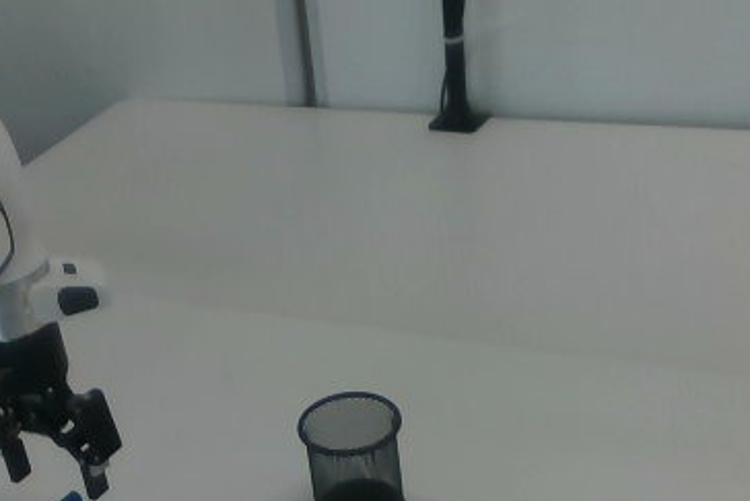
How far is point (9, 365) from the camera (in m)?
1.025
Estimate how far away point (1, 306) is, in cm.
99.4
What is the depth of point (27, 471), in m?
1.151
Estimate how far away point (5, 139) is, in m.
0.972
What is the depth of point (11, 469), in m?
1.134
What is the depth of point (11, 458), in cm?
113.1
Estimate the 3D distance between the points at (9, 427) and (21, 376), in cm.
8.0
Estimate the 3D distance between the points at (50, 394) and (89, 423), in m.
0.043
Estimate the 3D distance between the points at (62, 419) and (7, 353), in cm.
8.1
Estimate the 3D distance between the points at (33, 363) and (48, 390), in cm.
3.1
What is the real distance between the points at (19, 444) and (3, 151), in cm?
29.3
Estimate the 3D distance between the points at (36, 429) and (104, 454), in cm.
7.1
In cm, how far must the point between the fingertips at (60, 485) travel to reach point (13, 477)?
4.8
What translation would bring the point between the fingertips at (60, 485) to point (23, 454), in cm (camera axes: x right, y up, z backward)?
-3.7, 2.7, -1.8
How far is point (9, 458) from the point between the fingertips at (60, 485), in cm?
5.3
